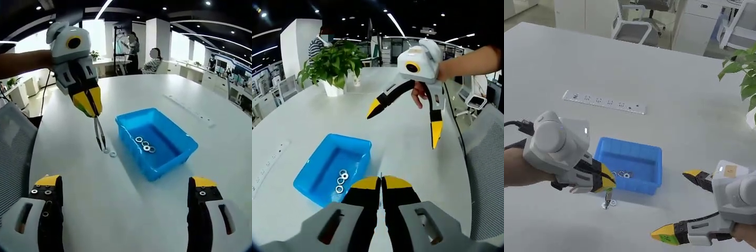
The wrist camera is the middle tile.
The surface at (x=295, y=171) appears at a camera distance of 8.9 inches.
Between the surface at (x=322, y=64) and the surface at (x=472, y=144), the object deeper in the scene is the surface at (x=322, y=64).
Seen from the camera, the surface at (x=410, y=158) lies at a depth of 10.3 inches.
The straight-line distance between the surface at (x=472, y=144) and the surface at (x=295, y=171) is 20.5 inches.
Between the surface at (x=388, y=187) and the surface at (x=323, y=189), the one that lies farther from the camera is the surface at (x=323, y=189).
